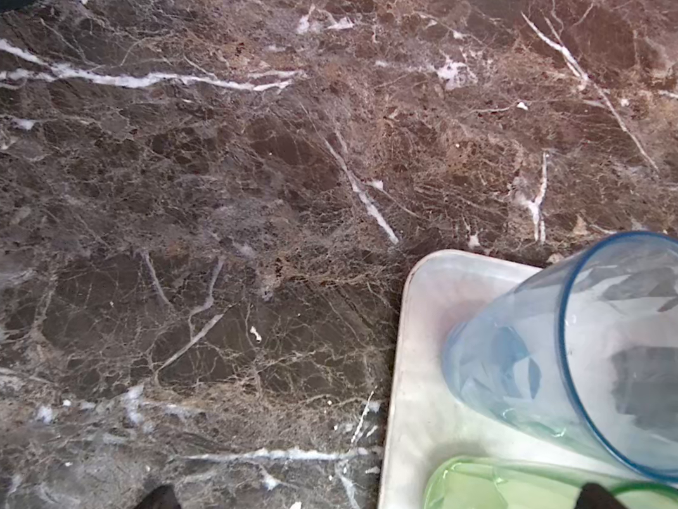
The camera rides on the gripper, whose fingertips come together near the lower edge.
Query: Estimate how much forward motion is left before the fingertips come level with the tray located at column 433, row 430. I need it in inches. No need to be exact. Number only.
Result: 5
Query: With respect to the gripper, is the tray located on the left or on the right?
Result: right
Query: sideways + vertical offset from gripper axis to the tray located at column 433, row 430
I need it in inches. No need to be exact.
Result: right by 1; down by 5
